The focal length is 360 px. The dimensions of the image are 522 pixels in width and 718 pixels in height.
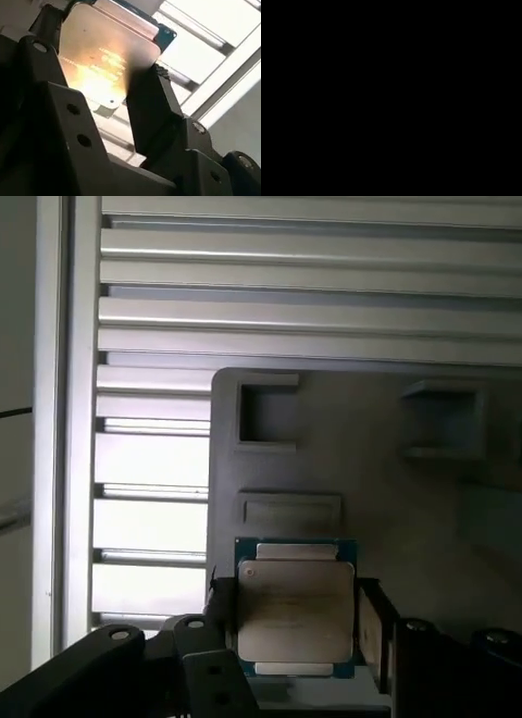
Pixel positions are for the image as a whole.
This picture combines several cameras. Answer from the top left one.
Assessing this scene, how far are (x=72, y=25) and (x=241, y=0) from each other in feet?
0.523

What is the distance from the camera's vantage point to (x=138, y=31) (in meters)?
0.140

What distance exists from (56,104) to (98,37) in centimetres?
5.9

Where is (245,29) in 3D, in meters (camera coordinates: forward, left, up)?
(0.266, -0.083, 0.050)

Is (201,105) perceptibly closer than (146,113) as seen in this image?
No

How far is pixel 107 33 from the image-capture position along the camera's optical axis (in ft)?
0.450

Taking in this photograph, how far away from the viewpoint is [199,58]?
276mm

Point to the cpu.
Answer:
[114,40]

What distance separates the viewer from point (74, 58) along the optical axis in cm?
13.9

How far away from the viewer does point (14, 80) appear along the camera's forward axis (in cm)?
10.4

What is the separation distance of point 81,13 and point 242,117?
4.603 ft

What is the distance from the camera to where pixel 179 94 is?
29.4 centimetres

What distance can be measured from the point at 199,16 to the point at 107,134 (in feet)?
0.410

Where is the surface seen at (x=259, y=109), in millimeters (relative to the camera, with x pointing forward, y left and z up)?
(1438, -491, -41)

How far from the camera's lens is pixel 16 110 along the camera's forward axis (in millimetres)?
99

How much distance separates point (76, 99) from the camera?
0.091 m

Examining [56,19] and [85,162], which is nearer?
[85,162]

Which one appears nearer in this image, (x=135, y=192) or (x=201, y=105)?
(x=135, y=192)
